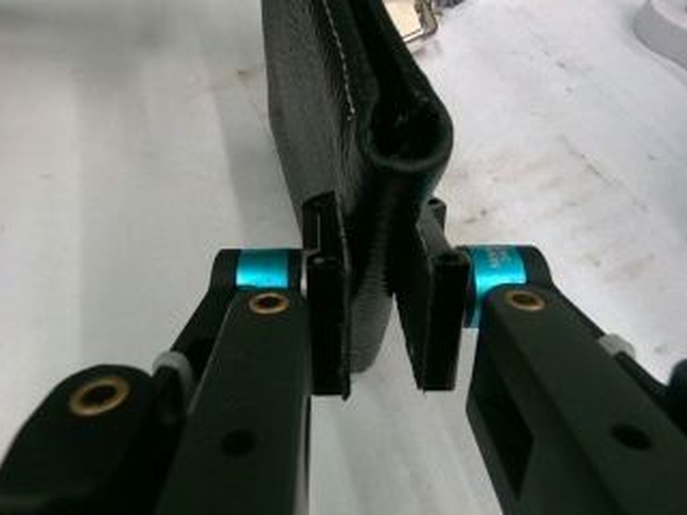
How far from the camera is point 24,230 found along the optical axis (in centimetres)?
17.8

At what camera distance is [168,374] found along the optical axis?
0.066 meters

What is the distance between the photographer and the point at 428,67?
0.773 feet

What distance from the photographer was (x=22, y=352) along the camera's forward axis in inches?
5.86

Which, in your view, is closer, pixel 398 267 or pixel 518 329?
pixel 518 329

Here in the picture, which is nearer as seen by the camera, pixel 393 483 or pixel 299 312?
pixel 299 312

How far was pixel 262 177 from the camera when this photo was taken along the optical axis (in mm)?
192

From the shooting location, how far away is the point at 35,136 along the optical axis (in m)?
0.208

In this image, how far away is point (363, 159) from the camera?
0.079m

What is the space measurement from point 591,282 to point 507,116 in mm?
89

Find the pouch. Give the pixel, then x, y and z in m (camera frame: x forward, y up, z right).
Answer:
[351,106], at (0.082, 0.027, 0.001)

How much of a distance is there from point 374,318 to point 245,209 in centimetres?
8.9

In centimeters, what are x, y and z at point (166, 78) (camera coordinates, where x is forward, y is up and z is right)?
(23.2, 9.0, -8.9)

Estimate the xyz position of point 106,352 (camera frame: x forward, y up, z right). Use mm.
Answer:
(149, -31, -77)

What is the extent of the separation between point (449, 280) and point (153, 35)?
0.247 m

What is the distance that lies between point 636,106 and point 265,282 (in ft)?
0.701

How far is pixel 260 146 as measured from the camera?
20.3 cm

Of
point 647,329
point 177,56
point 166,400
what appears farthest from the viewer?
point 177,56
